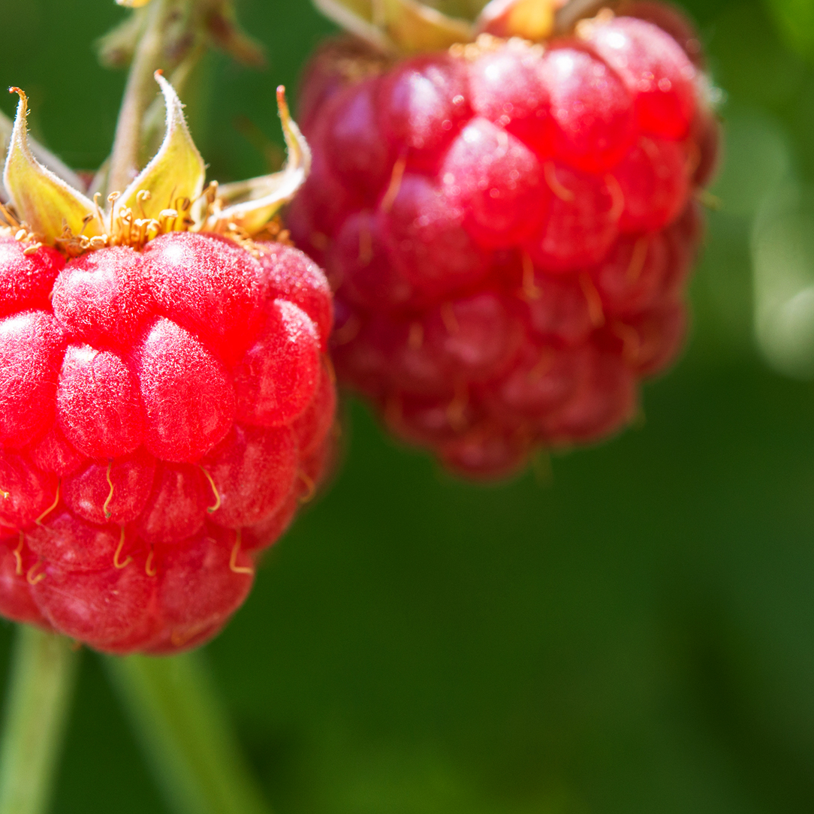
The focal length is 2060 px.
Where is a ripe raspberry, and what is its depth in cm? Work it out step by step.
Position in the image: (109, 392)
Opposite edges: (109, 649), (163, 85)
Size in pixels = √((163 − 109)² + (649 − 85)²) = 567 px
Physical size ≈ 2.4 cm
Depth = focal length × physical size ÷ size in pixels = 2060 × 2.4 ÷ 567 = 8.7 cm
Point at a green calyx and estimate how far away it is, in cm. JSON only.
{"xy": [92, 217], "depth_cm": 9.0}
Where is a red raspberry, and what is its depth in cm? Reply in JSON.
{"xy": [509, 227], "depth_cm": 10.0}
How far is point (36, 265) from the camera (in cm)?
8.8
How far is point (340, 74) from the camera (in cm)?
10.7
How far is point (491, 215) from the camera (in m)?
0.099
